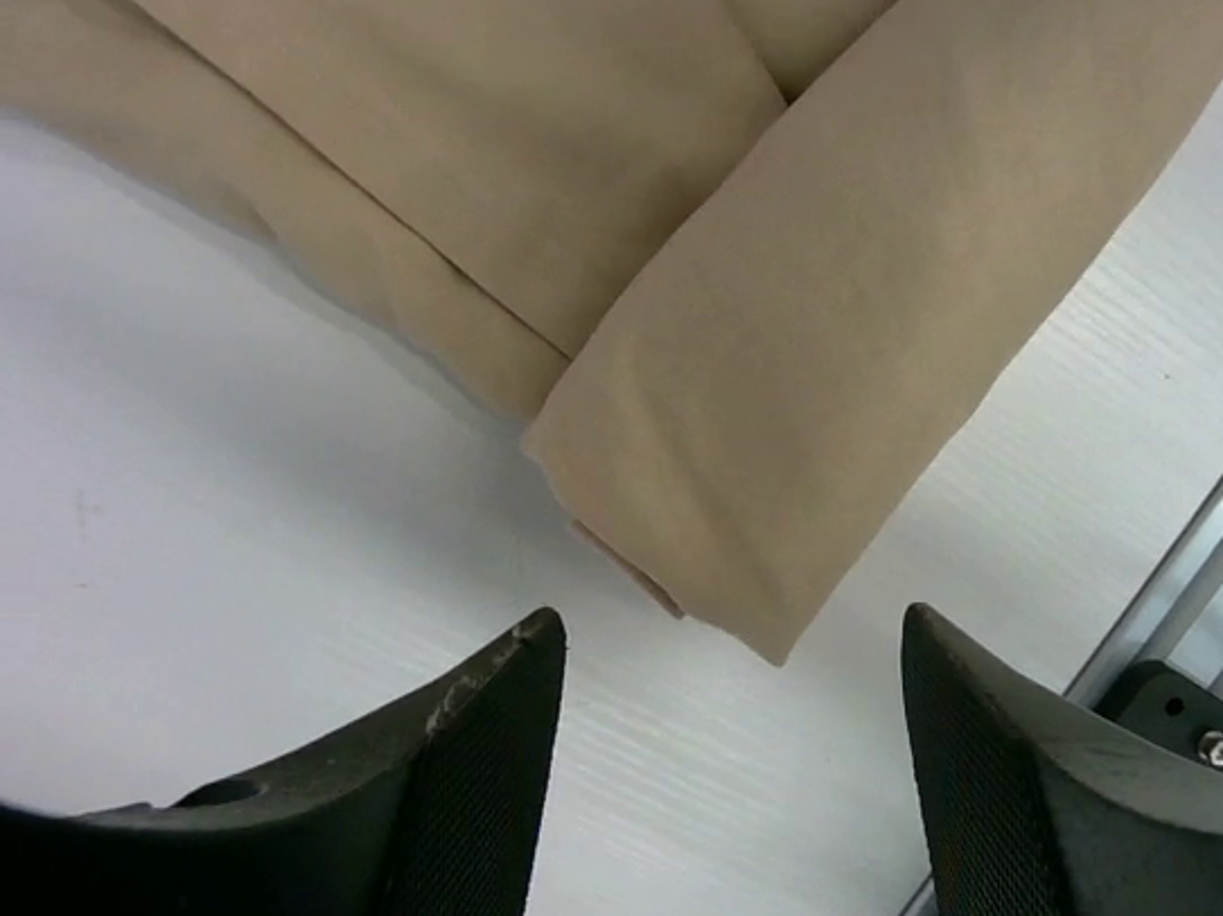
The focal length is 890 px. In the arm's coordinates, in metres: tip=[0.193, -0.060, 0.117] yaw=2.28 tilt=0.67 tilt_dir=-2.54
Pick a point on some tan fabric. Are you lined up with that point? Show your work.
Tan fabric: pixel (815, 332)
Where the gripper would land if lowered vertically: (705, 538)
Offset right in the picture ≈ 0.025 m
Offset up in the picture ≈ 0.048 m
Picture right, in the arm's axes = (cos(yaw), sin(yaw)) = (cos(2.28), sin(2.28)) = (-0.651, 0.759)
Picture up, in the arm's axes = (-sin(yaw), cos(yaw)) = (-0.759, -0.651)
Move = offset right × picture right + offset up × picture up = 0.025 × (-0.651, 0.759) + 0.048 × (-0.759, -0.651) = (-0.053, -0.012) m
Target = tip + move = (0.193, -0.060) + (-0.053, -0.012) = (0.140, -0.072) m
Distance to move = √((-0.053)² + (-0.012)²) = 0.054 m
Lined up (within 0.02 m)? 0.054 ≥ 0.02, so no
